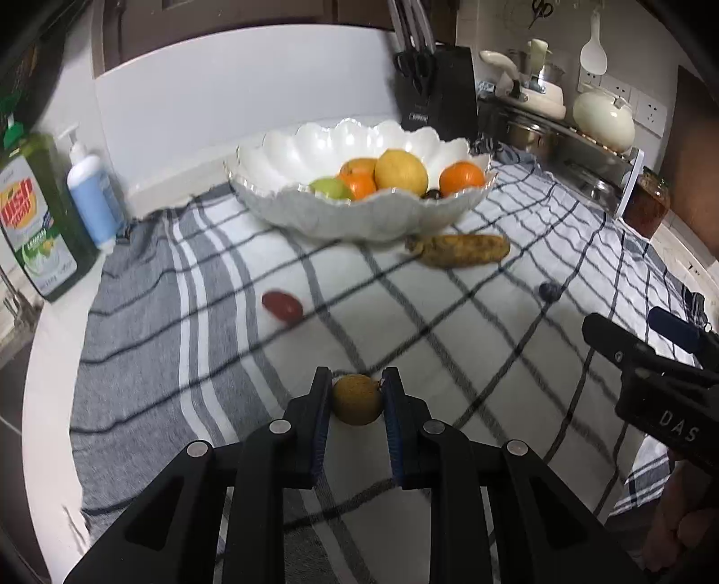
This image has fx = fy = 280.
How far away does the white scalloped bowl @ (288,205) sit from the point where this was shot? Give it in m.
I'd say 0.184 m.
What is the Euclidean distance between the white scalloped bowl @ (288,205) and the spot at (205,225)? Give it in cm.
My estimate is 15.8 cm.
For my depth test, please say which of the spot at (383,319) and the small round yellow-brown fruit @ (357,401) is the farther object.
The spot at (383,319) is the farther one.
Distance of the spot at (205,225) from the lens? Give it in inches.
Around 10.9 in.
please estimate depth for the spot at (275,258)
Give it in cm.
The camera is 23.3 cm from the spot at (275,258).
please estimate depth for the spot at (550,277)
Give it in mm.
221 mm from the camera.
